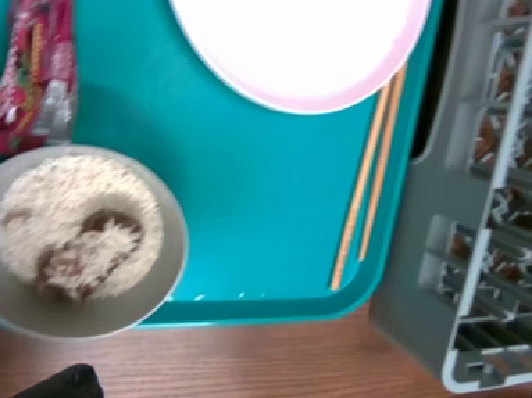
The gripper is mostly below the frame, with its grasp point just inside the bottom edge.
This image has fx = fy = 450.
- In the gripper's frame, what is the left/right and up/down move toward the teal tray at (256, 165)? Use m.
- left: 0.046 meters / down: 0.032 meters
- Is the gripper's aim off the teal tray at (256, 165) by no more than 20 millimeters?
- no
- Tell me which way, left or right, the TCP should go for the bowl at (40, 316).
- left
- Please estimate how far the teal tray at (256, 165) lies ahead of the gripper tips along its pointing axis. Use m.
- 0.251 meters
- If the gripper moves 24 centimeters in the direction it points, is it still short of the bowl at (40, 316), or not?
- no
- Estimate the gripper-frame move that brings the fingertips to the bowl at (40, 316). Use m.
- left: 0.168 meters / down: 0.095 meters / forward: 0.151 meters
